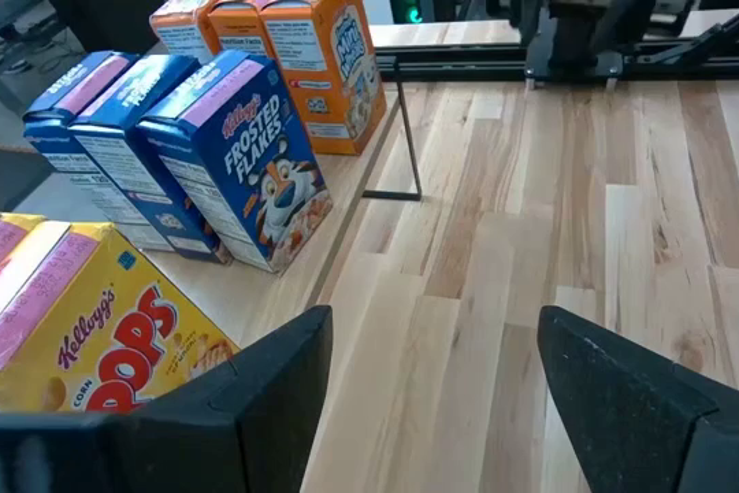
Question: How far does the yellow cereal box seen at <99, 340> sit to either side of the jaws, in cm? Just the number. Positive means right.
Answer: -13.1

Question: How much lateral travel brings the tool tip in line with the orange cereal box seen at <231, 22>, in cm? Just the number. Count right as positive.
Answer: -12.7

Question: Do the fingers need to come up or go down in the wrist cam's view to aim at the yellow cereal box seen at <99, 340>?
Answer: down

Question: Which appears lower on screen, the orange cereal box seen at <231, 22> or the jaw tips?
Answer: the jaw tips

